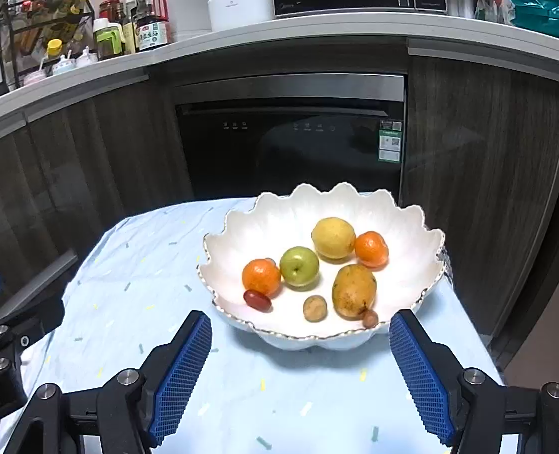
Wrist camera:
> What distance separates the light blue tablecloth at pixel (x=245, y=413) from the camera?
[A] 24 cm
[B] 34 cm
[A] 24 cm
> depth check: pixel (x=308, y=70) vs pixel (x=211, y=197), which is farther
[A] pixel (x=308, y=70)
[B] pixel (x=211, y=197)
[B] pixel (x=211, y=197)
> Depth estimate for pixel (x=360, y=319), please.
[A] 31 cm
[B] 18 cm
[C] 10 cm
[A] 31 cm
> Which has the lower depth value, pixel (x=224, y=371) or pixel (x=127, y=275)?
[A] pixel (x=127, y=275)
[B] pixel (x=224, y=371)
[B] pixel (x=224, y=371)
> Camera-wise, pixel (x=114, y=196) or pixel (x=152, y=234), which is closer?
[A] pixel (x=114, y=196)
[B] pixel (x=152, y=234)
[B] pixel (x=152, y=234)
